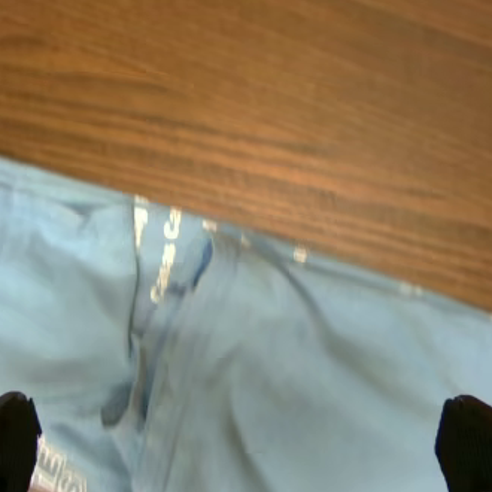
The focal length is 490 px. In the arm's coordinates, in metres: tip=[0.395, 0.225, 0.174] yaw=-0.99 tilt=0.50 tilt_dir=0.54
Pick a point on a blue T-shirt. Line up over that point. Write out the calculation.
Blue T-shirt: at (239, 370)
Spot straight below the gripper: (231, 326)
Error right in the image ≈ 0.004 m
Error up in the image ≈ -0.025 m
Image right, in the arm's axes = (cos(yaw), sin(yaw)) = (cos(-0.99), sin(-0.99)) = (0.549, -0.836)
Image up, in the arm's axes = (-sin(yaw), cos(yaw)) = (0.836, 0.549)
Move = error right × image right + error up × image up = 0.004 × (0.549, -0.836) + (-0.025) × (0.836, 0.549) = (-0.019, -0.017) m
Goal = tip + move = (0.395, 0.225) + (-0.019, -0.017) = (0.376, 0.208) m
Distance to move = √((-0.019)² + (-0.017)²) = 0.025 m
Lined up to begin with (within 0.02 m)? 0.025 ≥ 0.02, so no
